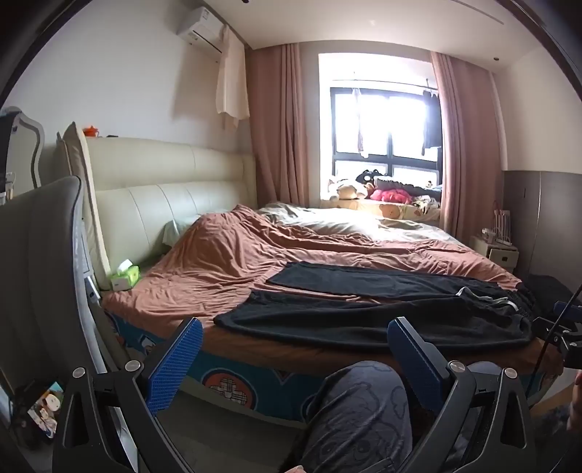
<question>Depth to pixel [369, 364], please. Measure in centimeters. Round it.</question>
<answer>27</answer>
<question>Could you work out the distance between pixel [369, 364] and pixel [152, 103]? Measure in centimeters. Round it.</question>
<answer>142</answer>
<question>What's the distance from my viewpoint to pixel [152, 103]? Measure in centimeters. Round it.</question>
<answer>84</answer>
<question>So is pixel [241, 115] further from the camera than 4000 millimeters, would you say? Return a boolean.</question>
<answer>false</answer>
